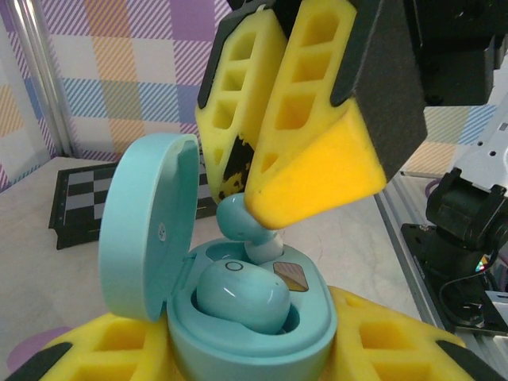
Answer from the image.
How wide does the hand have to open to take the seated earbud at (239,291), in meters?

0.013 meters

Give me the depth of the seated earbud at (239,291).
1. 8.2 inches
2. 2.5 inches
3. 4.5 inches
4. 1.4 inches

2. 2.5 inches

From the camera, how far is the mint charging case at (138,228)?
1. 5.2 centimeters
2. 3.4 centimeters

1. 5.2 centimeters

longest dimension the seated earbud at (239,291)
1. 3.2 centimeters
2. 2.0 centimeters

2. 2.0 centimeters

